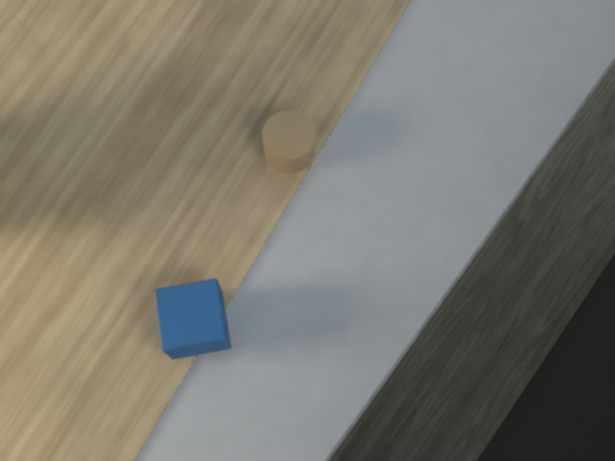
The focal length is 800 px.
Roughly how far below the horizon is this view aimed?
About 73°.
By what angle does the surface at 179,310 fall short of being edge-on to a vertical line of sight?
About 90°.
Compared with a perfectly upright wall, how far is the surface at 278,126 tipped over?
About 90°.
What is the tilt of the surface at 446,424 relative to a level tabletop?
About 0°.
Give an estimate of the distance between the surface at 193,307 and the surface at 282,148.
About 117 millimeters.
